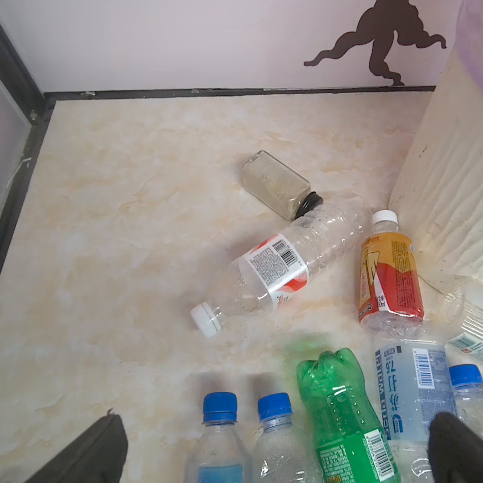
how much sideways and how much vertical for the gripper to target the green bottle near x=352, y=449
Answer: right by 6.3 cm and down by 15.3 cm
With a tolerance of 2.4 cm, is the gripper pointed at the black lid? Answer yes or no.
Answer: no
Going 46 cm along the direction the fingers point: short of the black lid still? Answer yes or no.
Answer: no
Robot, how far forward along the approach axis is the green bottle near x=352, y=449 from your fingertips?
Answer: about 9.7 cm
